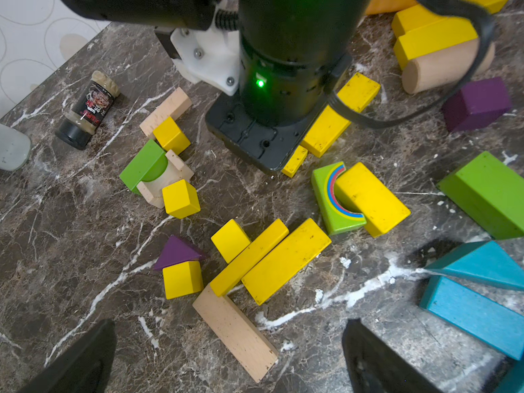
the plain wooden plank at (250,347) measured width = 32 mm
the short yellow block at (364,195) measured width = 31 mm
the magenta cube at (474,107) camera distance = 192 mm
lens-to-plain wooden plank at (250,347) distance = 210 mm
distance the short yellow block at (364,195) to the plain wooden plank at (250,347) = 164 mm
